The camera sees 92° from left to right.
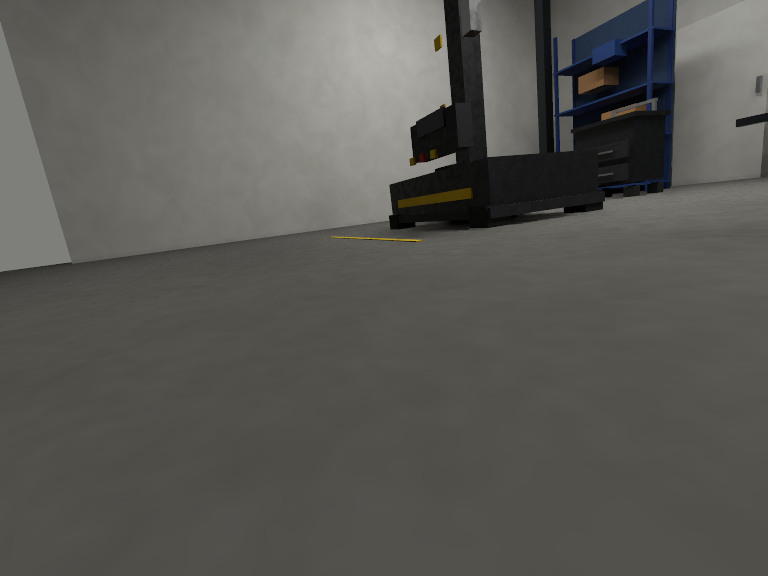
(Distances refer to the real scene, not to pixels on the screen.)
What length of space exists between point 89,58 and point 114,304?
16.695 feet

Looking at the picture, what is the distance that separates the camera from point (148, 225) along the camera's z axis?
478.2 centimetres

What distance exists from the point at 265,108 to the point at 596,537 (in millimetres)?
5897

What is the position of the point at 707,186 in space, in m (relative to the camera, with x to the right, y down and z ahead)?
(3.377, -1.060, 3.846)

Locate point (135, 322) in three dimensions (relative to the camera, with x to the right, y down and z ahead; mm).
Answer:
(-501, 70, 743)

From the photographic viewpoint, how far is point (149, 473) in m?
0.255

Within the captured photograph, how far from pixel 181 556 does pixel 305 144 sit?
580.6 centimetres

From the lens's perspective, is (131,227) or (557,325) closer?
(557,325)

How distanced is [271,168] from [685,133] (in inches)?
233.04

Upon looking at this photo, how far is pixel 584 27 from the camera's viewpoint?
20.892 ft

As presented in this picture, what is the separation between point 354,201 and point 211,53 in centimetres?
266.5

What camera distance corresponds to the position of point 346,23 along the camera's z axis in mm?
5432

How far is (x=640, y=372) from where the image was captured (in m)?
0.307

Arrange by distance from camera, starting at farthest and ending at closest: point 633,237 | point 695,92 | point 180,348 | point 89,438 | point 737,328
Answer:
point 695,92
point 633,237
point 180,348
point 737,328
point 89,438

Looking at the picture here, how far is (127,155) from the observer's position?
4592mm

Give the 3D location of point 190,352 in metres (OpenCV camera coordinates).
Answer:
(-0.267, 0.089, 0.508)

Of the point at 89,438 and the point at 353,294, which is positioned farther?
the point at 353,294

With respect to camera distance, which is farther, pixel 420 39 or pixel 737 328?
pixel 420 39

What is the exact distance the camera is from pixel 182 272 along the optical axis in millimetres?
1663

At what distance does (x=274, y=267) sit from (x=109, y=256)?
447.4 cm

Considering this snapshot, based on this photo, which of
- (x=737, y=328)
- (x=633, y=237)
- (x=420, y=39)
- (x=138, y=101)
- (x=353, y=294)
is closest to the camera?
(x=737, y=328)

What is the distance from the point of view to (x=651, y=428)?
23.7cm

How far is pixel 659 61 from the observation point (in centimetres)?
454.6
